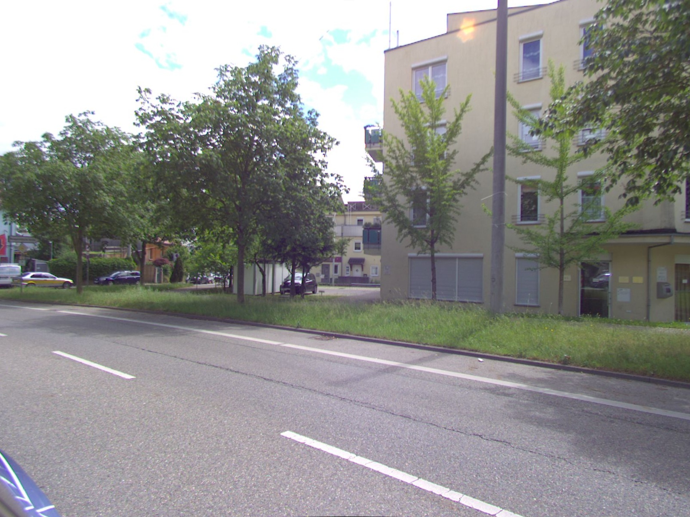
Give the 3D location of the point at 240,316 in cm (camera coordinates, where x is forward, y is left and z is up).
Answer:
(1286, 309, -169)

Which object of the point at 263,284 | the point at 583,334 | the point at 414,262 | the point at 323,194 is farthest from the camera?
the point at 263,284

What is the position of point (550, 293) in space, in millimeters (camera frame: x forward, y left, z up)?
(16819, -8093, -1323)

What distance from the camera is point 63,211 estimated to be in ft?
71.0

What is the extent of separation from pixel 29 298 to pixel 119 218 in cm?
646

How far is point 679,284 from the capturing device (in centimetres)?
1561

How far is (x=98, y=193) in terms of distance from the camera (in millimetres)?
21314

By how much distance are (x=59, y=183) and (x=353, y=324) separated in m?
18.6

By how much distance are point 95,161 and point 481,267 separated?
65.7ft

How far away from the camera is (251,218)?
526 inches

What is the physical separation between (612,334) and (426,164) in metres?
8.77

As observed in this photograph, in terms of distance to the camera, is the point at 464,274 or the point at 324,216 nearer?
the point at 324,216

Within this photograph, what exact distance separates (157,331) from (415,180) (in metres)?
10.3

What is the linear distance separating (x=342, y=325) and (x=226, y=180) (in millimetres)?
5423

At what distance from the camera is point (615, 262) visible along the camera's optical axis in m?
15.6

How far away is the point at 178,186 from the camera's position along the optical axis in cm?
1439

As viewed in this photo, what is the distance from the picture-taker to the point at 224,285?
29708 mm

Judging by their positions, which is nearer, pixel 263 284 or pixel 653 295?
pixel 653 295

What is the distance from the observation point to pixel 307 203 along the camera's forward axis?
41.0ft

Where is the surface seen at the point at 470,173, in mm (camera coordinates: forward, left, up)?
(16757, -4920, 3219)

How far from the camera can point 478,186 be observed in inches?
729

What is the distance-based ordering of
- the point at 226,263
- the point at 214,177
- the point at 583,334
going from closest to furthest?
the point at 583,334
the point at 214,177
the point at 226,263

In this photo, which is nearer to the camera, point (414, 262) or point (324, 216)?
point (324, 216)
